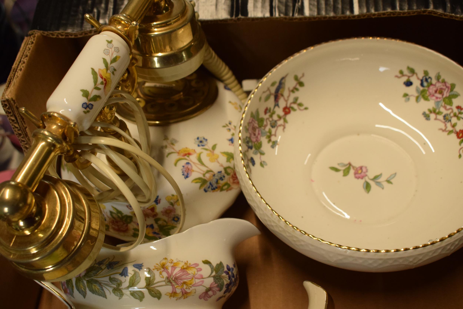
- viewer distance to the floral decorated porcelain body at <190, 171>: 50.8 centimeters
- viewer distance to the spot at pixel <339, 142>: 56.0 centimeters
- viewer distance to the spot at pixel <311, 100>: 57.3 centimeters
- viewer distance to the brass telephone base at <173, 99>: 54.5 centimeters
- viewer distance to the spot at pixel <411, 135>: 55.1 centimeters
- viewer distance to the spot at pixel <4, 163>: 57.8 centimeters
